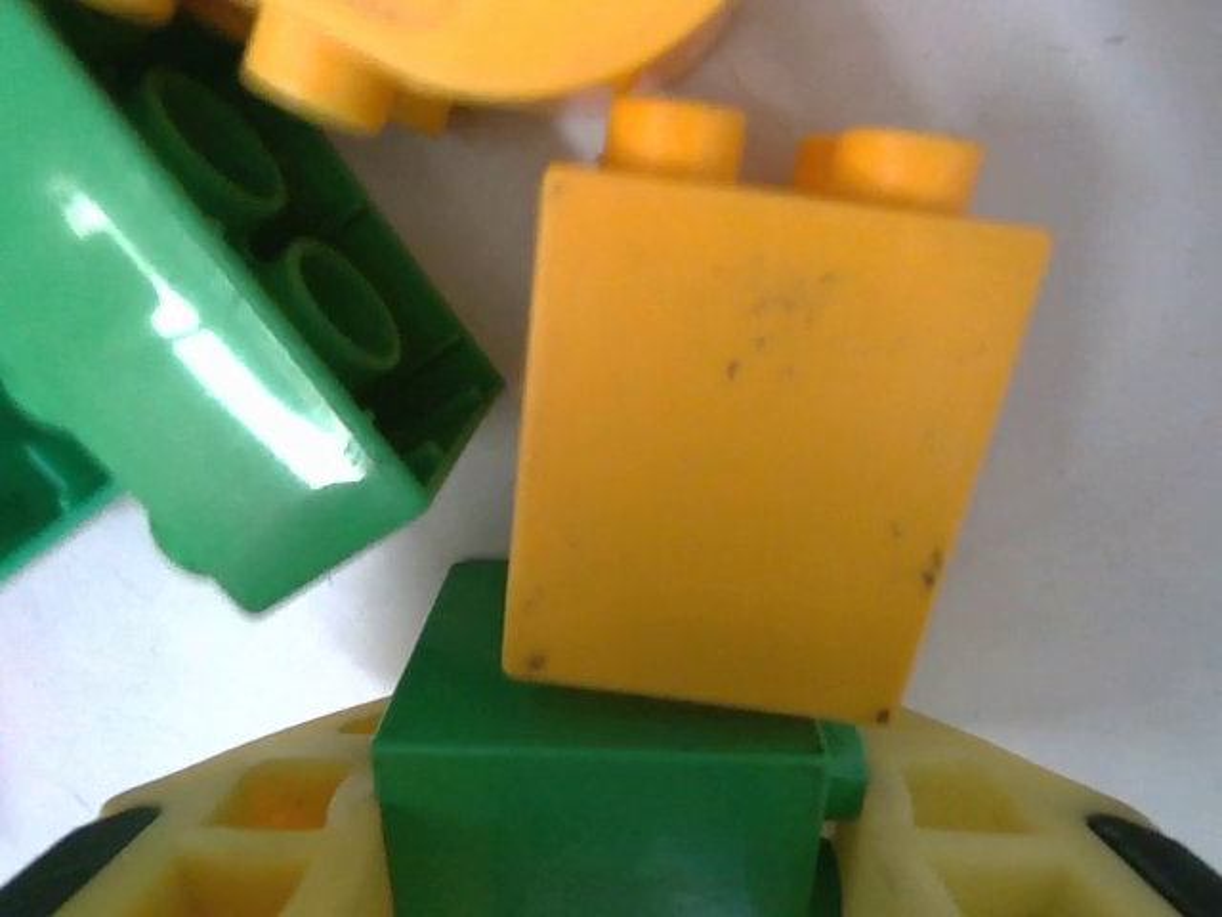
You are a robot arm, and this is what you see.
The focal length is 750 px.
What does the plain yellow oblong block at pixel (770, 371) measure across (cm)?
3.1
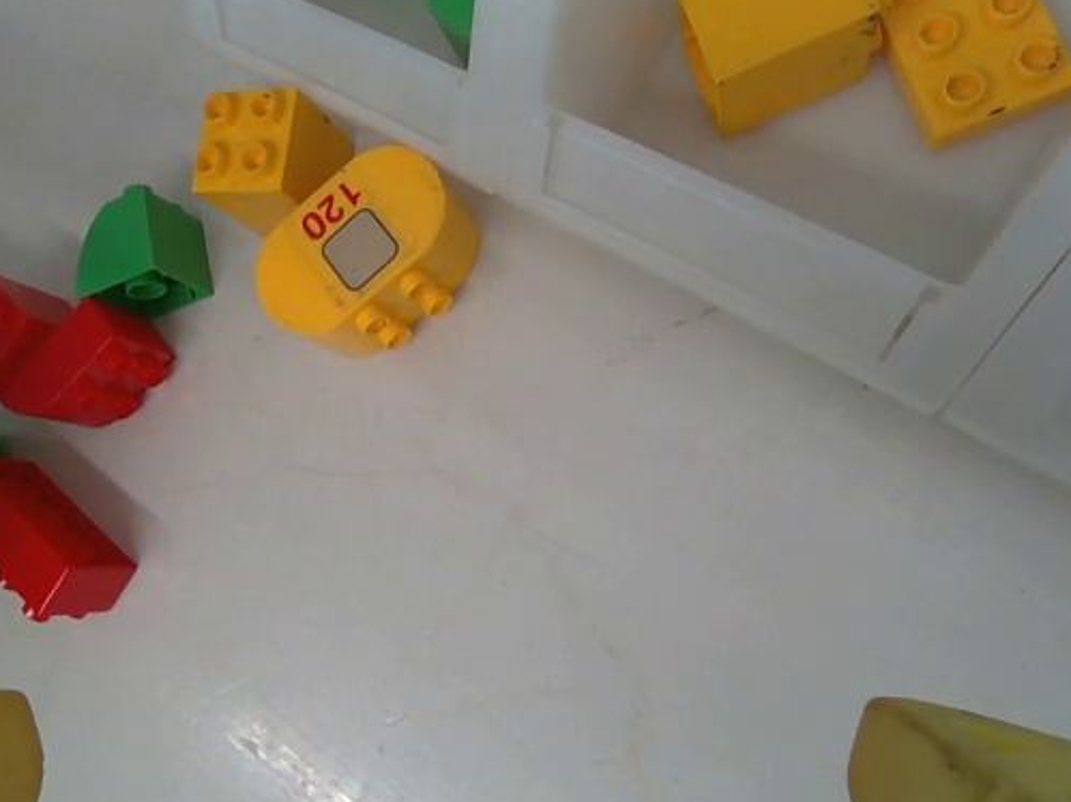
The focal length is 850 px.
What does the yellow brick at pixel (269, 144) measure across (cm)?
4.1
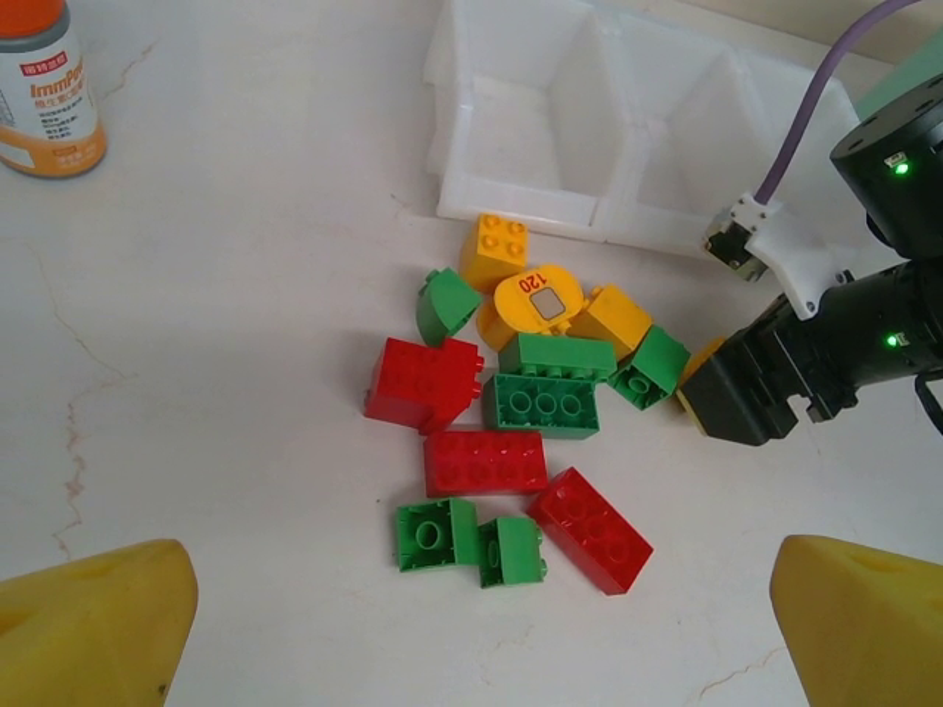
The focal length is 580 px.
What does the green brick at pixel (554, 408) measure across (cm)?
3.0
